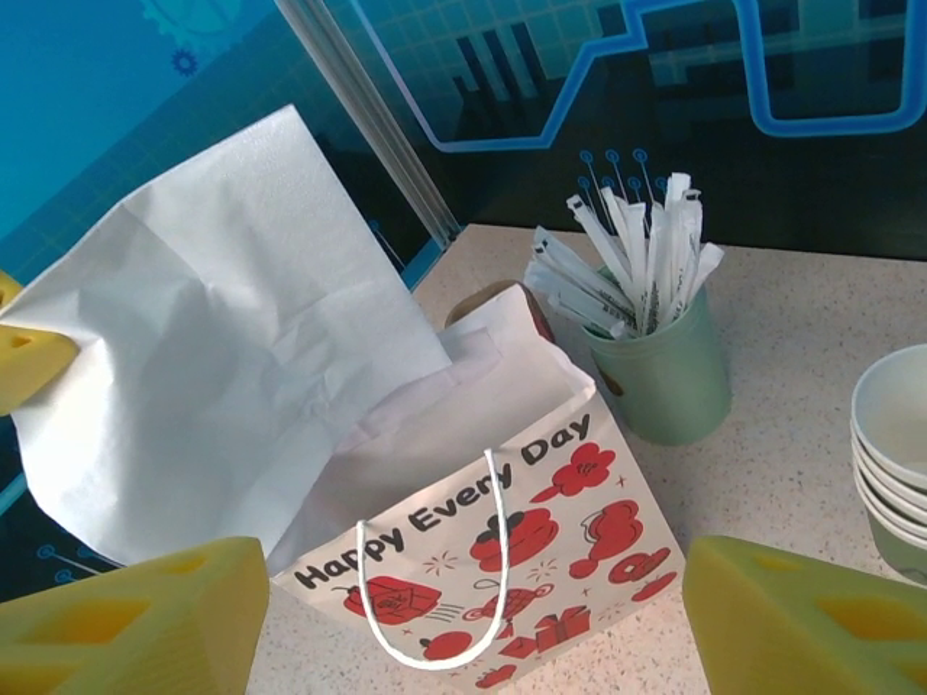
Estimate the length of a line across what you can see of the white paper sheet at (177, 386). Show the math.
Real span: about 16.6 cm
Endpoints: (28, 481), (384, 257)
Span in pixels = sqrt((384 - 28)^2 + (481 - 257)^2) = 421 px
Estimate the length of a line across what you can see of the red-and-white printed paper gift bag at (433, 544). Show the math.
Real span: about 20.5 cm
Endpoints: (330, 615), (615, 421)
Span in pixels = sqrt((615 - 330)^2 + (615 - 421)^2) = 345 px
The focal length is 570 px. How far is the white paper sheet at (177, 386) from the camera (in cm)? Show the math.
Distance = focal length * real span / span in pixels = 570 * 16.6 / 421 = 22.5 cm
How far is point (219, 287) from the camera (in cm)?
23.4
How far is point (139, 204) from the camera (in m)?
0.21
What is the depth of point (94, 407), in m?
0.22
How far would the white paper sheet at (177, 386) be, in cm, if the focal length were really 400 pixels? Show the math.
Distance = focal length * real span / span in pixels = 400 * 16.6 / 421 = 15.8 cm
